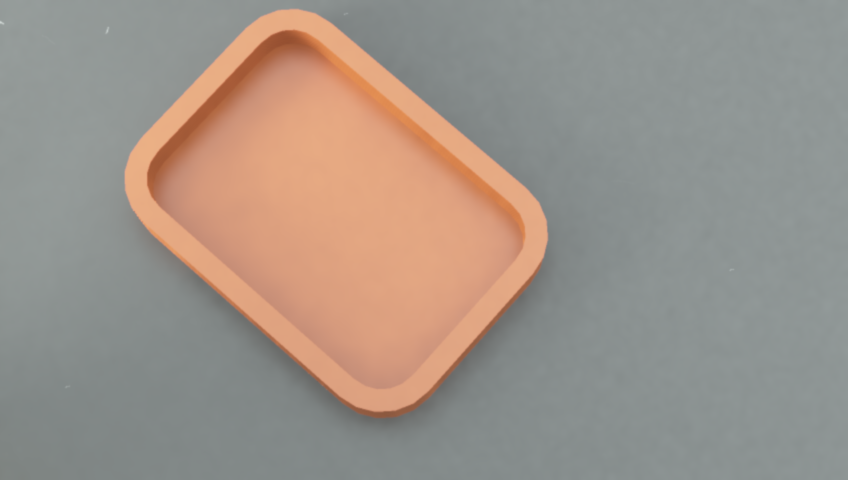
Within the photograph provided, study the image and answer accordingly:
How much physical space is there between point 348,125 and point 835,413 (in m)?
0.181

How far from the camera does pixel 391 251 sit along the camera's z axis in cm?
56.7

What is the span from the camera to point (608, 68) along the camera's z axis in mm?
584

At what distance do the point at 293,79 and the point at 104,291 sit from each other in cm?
9.3

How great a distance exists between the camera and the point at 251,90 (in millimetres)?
580

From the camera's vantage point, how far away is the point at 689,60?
23.00 inches

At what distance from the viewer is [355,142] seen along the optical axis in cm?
57.5

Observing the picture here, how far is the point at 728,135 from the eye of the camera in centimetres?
57.8

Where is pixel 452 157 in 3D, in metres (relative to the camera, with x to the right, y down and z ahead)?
(0.009, -0.026, 0.565)

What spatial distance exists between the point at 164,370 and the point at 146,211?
5.1 cm

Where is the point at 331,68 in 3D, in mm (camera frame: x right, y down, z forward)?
(-30, -57, 581)

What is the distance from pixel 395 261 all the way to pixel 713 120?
115 mm

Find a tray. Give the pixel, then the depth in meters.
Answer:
(337, 212), 0.570 meters

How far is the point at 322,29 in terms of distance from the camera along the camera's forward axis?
570 mm

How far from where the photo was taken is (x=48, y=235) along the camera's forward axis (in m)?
0.572
